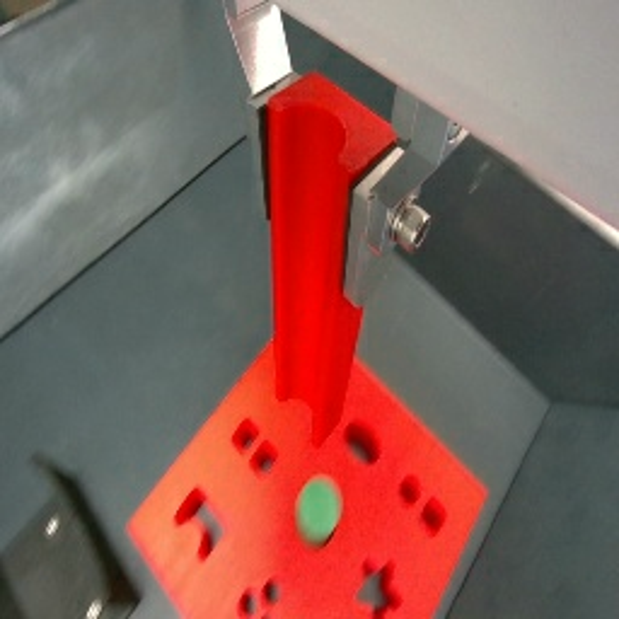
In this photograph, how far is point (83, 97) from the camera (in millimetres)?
470

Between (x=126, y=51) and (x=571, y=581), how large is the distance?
0.647 metres

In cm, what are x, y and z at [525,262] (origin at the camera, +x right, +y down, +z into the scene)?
(23.4, -3.7, 39.3)

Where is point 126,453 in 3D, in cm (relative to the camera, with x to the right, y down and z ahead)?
(-18.7, 11.5, 39.9)

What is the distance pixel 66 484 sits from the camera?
35.1 centimetres

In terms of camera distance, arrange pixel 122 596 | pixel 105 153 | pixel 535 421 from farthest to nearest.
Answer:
pixel 105 153
pixel 535 421
pixel 122 596

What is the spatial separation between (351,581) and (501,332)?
0.275 m

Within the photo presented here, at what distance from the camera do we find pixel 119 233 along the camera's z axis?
0.497 m

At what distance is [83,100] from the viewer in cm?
47.0

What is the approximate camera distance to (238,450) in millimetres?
361

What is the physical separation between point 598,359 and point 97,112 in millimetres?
610

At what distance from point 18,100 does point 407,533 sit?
1.803 feet

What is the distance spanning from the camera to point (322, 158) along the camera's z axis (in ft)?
0.440

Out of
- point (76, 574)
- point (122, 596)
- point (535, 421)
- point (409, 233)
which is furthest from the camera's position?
point (535, 421)

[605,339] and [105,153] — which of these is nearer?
[605,339]

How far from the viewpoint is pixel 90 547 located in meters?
0.313

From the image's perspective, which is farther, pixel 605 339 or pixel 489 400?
pixel 489 400

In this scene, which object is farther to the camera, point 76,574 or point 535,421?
point 535,421

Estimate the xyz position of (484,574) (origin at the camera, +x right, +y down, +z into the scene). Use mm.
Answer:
(171, 187, 351)

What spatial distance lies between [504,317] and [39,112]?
0.578m

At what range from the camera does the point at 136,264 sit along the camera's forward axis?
0.490 meters

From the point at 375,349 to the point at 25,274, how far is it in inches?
16.70

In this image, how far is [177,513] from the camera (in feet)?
1.099
